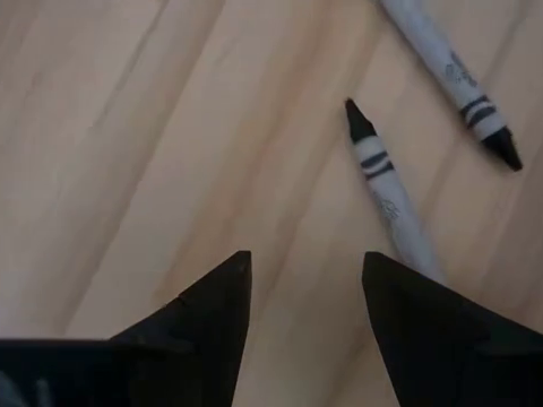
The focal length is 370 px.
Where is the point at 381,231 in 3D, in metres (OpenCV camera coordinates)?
(0.034, 0.009, 0.112)

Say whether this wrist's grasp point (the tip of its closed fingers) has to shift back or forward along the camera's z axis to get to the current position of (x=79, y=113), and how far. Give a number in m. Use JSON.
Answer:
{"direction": "forward", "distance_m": 0.020}

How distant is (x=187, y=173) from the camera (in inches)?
4.80

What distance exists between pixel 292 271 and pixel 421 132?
60 mm

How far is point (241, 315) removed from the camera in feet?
0.288

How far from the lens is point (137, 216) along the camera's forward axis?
0.122m

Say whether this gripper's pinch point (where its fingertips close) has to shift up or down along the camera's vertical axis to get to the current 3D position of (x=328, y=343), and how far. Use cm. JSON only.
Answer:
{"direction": "down", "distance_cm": 2.2}

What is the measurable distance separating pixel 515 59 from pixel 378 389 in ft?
0.364

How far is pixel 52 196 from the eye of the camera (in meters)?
0.126

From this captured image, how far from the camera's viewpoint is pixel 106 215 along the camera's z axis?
12.3cm

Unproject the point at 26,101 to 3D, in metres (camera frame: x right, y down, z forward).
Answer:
(-0.088, -0.037, 0.132)

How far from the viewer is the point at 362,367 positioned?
108 millimetres

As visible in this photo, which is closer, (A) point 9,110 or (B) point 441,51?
(B) point 441,51

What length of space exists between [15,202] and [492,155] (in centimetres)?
15.8

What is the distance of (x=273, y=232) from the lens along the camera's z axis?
0.381 ft

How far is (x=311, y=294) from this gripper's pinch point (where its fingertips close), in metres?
0.009

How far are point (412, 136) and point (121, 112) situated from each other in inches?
3.85

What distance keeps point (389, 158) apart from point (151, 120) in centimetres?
8.0

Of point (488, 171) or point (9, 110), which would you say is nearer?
point (488, 171)

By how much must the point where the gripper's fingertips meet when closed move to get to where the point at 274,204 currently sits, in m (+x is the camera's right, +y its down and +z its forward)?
(-0.011, -0.020, 0.008)

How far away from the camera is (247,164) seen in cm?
12.0

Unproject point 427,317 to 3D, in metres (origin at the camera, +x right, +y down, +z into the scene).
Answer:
(0.030, 0.022, 0.070)

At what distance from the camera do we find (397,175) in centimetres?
11.3

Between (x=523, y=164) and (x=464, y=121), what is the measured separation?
22 mm
